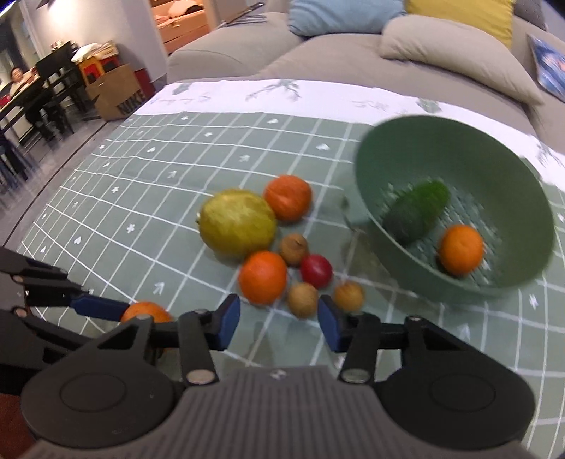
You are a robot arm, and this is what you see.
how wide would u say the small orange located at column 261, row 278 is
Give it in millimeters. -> Maybe 38 mm.
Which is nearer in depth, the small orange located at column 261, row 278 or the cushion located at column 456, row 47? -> Closer: the small orange
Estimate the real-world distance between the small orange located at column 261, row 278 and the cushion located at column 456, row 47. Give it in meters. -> Around 0.685 m, point to point.
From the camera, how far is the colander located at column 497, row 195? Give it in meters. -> 0.209 m or so.
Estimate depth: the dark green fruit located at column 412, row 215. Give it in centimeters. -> Somewhere near 15.6 cm.
